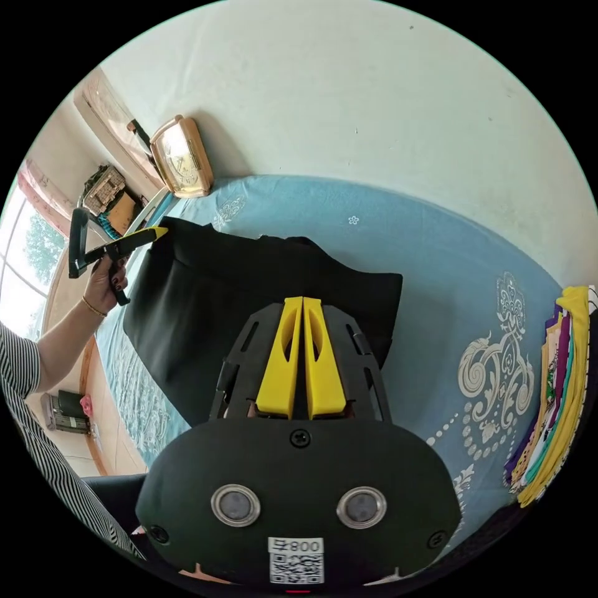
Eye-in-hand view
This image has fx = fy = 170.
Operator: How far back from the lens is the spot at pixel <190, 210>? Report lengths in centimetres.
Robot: Close to 51.2 centimetres.
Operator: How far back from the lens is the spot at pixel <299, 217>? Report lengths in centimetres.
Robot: Close to 34.2 centimetres.
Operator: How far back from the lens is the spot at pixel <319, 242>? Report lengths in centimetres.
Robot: Close to 30.6 centimetres.
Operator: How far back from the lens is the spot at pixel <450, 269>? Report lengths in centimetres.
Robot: Close to 22.5 centimetres.
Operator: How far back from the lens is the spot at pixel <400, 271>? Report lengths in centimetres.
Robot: Close to 24.8 centimetres.
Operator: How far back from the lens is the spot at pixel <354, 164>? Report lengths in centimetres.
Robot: Close to 31.7 centimetres.
